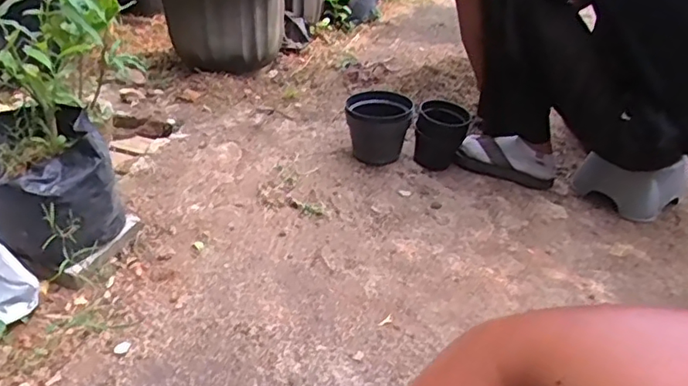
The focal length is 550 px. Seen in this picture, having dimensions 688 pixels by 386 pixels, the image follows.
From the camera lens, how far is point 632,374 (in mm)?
262

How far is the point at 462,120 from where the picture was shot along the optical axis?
144.4 cm

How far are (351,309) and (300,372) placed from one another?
6.85 inches

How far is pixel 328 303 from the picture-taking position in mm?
1072

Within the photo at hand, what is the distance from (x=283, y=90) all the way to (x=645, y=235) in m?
1.254

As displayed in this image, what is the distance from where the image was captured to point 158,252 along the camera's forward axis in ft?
3.804

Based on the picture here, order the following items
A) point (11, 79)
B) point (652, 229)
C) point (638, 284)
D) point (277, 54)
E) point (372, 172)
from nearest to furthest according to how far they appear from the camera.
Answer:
point (11, 79) → point (638, 284) → point (652, 229) → point (372, 172) → point (277, 54)

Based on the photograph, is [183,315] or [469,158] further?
[469,158]

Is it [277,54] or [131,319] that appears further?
[277,54]

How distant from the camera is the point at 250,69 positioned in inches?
79.13

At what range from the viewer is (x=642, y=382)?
0.842 ft

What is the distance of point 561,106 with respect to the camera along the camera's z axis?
1.356 meters

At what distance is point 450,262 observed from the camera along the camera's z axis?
1.178 m

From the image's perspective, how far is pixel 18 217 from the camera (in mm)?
1016

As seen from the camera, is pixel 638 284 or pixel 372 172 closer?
pixel 638 284

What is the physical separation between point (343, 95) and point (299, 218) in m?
0.762

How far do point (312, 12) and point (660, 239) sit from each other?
185.6 cm

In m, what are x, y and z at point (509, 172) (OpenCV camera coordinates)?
(0.432, -0.053, 1.442)

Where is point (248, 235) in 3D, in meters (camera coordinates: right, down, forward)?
(-0.212, 0.094, 1.229)

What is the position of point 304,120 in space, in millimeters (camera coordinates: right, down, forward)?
(-125, -234, 1771)

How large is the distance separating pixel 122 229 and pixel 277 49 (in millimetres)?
1212

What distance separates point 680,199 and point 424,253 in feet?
2.052

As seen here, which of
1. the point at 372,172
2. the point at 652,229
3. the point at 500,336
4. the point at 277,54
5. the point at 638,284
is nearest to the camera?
the point at 500,336
